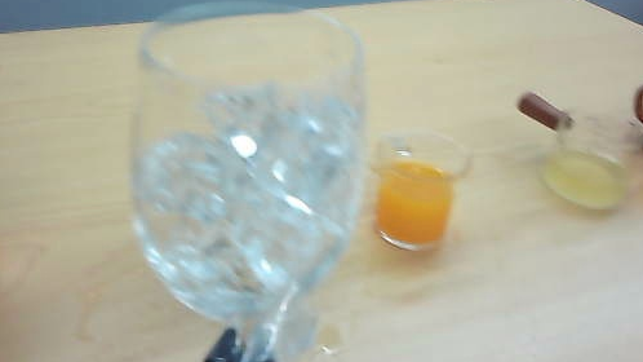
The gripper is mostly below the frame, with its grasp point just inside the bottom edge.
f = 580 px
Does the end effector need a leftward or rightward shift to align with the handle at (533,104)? Right, I think.
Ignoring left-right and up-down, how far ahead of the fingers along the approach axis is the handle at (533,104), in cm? I'd say 37.2 centimetres.
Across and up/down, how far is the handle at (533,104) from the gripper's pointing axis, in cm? Move 20.2 centimetres right and 14.8 centimetres down.
